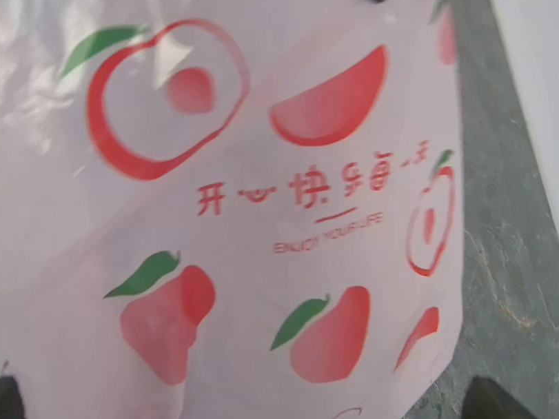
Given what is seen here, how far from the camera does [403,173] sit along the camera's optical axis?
8.16 inches

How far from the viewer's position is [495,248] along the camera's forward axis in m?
0.522

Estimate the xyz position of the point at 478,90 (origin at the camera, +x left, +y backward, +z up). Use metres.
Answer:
(-0.215, -0.525, 0.125)

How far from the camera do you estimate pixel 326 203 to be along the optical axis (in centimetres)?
19.6

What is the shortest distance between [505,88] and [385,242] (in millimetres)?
429

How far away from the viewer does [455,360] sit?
0.464m

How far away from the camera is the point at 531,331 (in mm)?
554

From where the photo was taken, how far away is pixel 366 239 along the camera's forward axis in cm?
21.6

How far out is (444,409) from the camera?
45.1cm

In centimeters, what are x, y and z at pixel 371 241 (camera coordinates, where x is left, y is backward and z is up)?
(-4.0, -21.8, -1.2)

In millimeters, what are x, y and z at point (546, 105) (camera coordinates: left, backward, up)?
(-295, -545, 113)

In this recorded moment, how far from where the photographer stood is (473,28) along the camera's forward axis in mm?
529

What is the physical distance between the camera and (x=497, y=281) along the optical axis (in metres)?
0.520

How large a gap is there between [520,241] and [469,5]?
0.252 m

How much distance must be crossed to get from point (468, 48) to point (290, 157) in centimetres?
41.6
